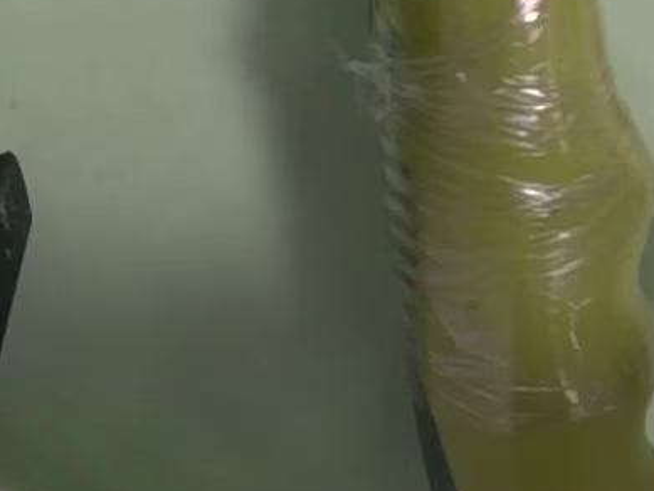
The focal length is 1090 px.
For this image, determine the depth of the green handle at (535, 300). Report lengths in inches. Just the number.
4.4

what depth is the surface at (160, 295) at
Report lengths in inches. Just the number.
5.5

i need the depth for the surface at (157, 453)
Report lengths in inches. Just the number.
5.8

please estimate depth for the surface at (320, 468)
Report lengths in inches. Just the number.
5.9

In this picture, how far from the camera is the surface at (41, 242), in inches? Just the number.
5.4

